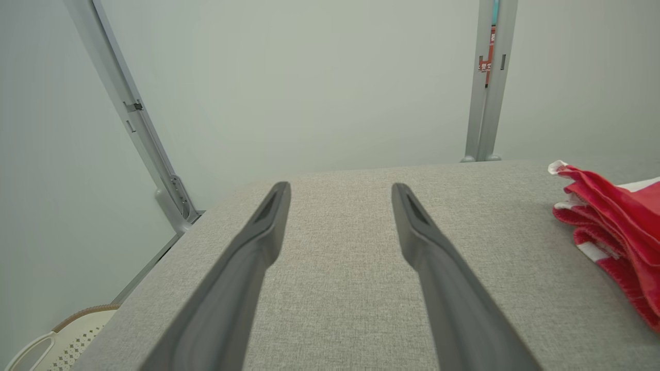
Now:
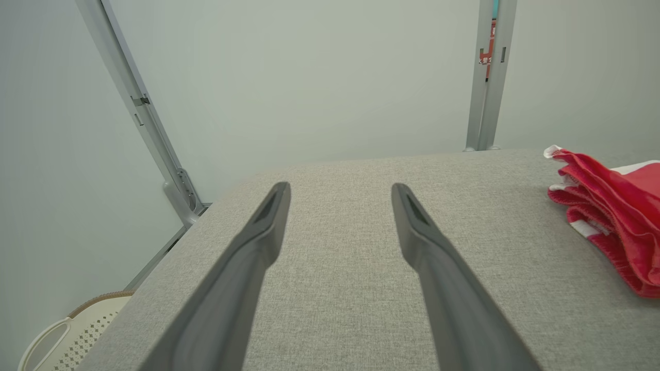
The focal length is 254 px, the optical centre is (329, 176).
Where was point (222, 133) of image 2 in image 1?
[216, 140]
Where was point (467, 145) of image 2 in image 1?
[466, 154]
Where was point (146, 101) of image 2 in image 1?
[139, 107]
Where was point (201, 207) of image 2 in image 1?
[195, 214]
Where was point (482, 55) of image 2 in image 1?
[482, 62]
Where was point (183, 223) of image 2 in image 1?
[176, 232]
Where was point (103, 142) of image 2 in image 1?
[93, 149]
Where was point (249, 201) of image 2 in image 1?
[238, 214]
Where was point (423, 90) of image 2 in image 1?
[421, 97]
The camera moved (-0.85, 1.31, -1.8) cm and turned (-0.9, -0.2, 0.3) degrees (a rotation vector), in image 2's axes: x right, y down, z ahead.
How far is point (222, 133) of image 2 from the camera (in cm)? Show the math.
Match in image 1: (216, 140)
Lens distortion: small
With the camera's turn undone = (216, 140) rotated by (0.9, 0.2, -0.3) degrees = (217, 137)
Parallax in x = 217 - 222 = -5 px, too small to triangulate
Estimated depth ≈ 82.5 cm
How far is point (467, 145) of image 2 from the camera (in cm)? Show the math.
Match in image 1: (466, 154)
Lens distortion: small
With the camera's turn undone = (466, 154) rotated by (0.9, 0.2, -0.3) degrees = (467, 149)
Parallax in y = 149 - 145 = 4 px, too small to triangulate
Estimated depth ≈ 72.9 cm
